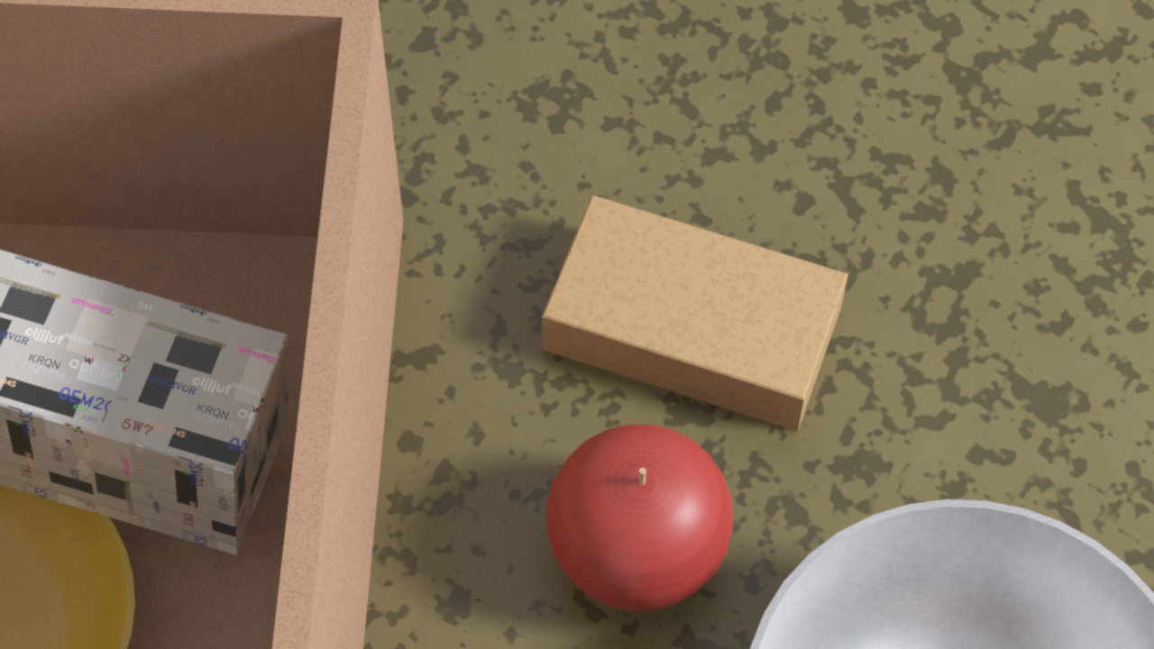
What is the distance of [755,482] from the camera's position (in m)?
1.025

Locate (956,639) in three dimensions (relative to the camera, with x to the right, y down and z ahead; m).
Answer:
(0.150, 0.125, 0.984)

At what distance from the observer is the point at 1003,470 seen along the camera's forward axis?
102.8cm

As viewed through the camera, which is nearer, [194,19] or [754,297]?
[194,19]

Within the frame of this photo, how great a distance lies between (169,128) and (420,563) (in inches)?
8.00

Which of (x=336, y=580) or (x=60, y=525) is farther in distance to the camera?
(x=60, y=525)

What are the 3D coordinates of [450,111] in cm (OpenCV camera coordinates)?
(-5.7, -9.5, 110.9)

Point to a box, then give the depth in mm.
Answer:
(693, 312), 1027 mm

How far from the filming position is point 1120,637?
954 mm

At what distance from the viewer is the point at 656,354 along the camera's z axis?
40.15 inches

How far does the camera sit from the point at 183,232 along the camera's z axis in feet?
3.532

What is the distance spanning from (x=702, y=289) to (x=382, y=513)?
161mm

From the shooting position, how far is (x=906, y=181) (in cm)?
109.3

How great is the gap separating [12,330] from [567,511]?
0.727 ft

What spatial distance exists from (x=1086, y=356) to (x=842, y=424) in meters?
0.110

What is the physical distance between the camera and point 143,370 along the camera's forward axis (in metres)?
0.932

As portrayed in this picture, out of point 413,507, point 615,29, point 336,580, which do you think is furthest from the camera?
point 615,29

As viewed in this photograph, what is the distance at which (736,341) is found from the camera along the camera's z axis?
3.349 ft
